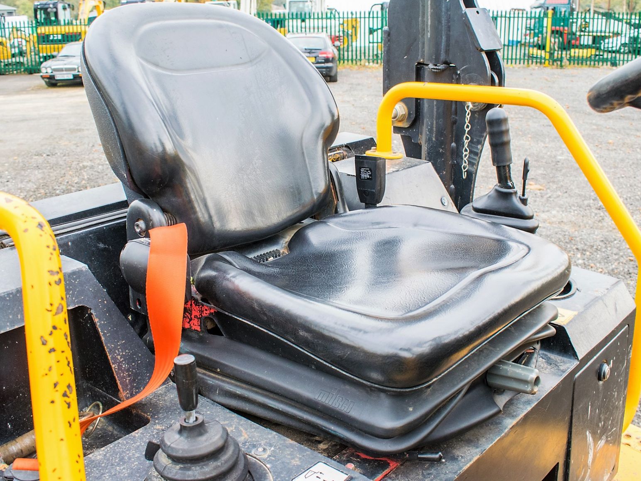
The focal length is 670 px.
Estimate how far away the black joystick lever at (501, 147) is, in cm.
181.6
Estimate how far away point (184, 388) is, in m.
0.93
